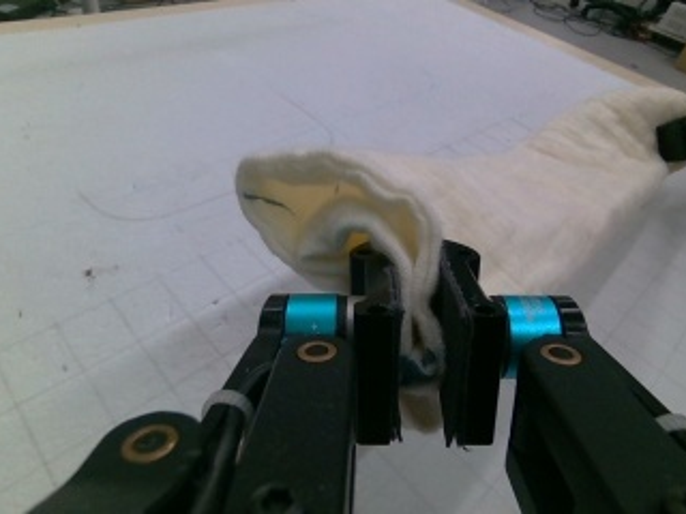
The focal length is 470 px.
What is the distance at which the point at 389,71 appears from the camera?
1.261 ft

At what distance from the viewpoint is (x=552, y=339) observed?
0.237ft

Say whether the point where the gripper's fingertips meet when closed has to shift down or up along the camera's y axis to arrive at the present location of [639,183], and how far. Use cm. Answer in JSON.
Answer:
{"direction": "up", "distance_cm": 4.5}

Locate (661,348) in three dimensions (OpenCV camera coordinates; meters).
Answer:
(0.146, 0.042, 0.205)

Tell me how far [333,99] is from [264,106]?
52 mm

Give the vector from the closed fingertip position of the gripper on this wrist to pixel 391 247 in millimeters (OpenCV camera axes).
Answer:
(-5, -8, -7)

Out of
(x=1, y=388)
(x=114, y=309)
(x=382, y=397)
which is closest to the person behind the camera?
(x=382, y=397)

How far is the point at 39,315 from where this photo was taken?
17.5 cm

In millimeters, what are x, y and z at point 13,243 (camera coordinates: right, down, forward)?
(-137, -6, 198)

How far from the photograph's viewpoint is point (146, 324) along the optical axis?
0.178 m

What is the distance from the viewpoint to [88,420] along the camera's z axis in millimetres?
150

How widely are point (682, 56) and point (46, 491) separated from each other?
124.57 inches

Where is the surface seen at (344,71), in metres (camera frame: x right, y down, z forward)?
(0.001, -0.148, 0.370)

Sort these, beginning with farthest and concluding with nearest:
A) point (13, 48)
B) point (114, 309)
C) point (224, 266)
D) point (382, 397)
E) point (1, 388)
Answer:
point (13, 48), point (224, 266), point (114, 309), point (1, 388), point (382, 397)

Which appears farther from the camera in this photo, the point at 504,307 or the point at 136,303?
the point at 136,303

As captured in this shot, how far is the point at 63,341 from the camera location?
16.8 cm

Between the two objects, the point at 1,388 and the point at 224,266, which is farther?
the point at 224,266

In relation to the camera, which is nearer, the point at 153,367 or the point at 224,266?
the point at 153,367

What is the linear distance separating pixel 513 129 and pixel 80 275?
0.973 feet

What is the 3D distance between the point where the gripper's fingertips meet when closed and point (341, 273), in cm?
2.3

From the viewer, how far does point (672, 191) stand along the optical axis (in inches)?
12.28

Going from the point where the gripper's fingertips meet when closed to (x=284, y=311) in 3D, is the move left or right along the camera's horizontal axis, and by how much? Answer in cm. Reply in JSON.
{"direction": "left", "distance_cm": 2.6}

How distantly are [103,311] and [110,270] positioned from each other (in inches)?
0.84

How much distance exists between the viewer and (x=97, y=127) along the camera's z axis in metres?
0.265

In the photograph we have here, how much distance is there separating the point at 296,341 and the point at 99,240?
16.5 cm

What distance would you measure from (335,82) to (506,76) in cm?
17.4

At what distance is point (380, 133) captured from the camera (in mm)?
307
